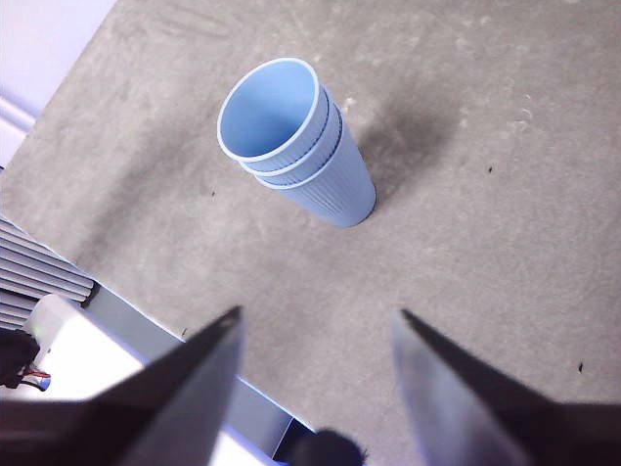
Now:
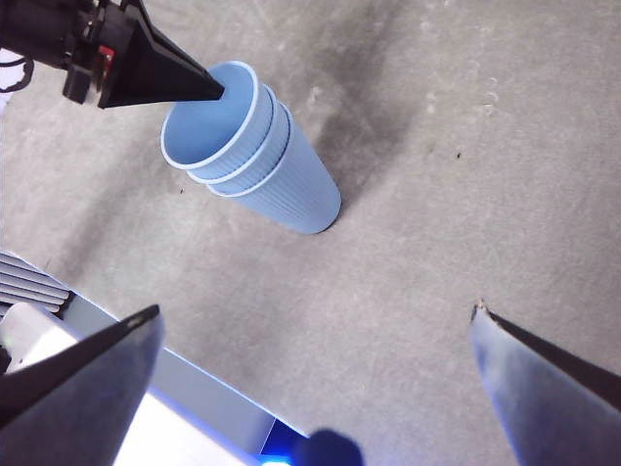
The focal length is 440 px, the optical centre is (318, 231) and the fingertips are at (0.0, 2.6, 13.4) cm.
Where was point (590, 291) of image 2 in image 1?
[619, 309]
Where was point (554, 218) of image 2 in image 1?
[585, 236]
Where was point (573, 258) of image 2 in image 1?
[604, 276]
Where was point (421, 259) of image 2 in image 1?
[449, 270]
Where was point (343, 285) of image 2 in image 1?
[369, 292]
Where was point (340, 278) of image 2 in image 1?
[366, 285]
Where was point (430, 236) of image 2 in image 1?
[459, 247]
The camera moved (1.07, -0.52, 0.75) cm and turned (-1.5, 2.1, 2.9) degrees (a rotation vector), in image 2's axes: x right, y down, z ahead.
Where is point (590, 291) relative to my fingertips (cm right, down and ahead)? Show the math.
Match in image 1: (619, 309)
Lens distortion: small, but there's too little parallax to triangulate reliably
Depth by eye ≈ 29.4 cm
Right of the camera ≈ 18.0 cm
Down from the camera ≈ 4.0 cm
From the fingertips = (right, down, depth) - fingertips = (18.0, 4.0, 29.4) - (0.0, 2.6, 13.4) = (18.0, 1.4, 16.0) cm
Would the fingertips close on that exact spot? no
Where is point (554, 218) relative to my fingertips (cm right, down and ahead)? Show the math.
Match in image 1: (585, 236)
Lens distortion: small
Without the rotation = (585, 236) rotated by (1.5, -2.1, -2.9) degrees = (563, 212)
Shift in x = 563 - 554 = 9 px, too small to triangulate
Depth by eye ≈ 31.9 cm
Right of the camera ≈ 16.9 cm
Down from the camera ≈ -0.9 cm
From the fingertips = (right, down, depth) - fingertips = (16.9, -0.9, 31.9) - (0.0, 2.6, 13.4) = (16.9, -3.5, 18.5) cm
Would the fingertips close on that exact spot? no
